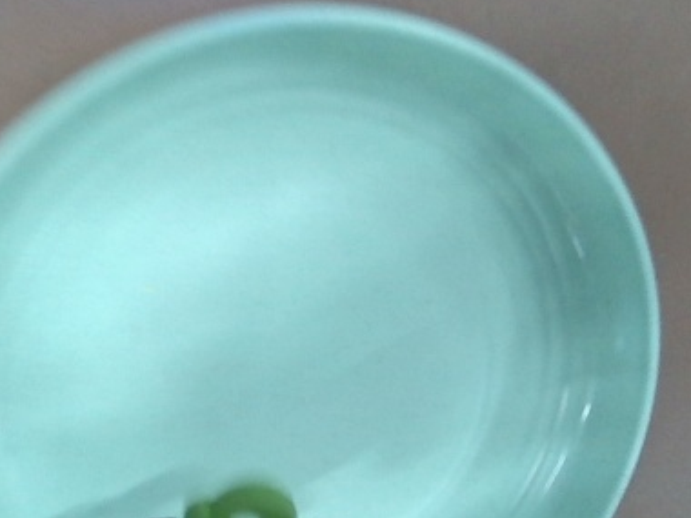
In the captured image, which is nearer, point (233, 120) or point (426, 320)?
point (233, 120)

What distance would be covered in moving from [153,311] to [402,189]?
7.2cm

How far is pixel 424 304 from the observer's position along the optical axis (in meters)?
0.198

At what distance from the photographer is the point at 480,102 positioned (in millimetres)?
178

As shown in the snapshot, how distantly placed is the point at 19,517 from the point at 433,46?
0.152 meters

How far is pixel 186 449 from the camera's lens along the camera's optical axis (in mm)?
183

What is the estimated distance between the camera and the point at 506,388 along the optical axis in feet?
0.695

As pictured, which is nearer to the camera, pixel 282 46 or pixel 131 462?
pixel 282 46

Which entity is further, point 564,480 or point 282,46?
point 564,480

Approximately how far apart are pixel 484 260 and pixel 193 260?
3.19 inches

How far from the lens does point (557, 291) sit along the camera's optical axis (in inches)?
8.08

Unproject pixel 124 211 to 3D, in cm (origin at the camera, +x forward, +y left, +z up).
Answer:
(16.4, 5.2, 1.1)

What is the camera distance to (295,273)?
18.4cm

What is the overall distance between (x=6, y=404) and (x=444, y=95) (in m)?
0.130

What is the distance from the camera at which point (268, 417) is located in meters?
0.190

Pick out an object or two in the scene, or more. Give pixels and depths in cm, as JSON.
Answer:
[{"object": "green plate", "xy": [257, 253], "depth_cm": 17.9}]

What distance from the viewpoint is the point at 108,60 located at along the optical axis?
16.3 centimetres

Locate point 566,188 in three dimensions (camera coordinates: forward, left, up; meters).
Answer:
(0.191, -0.058, 0.018)
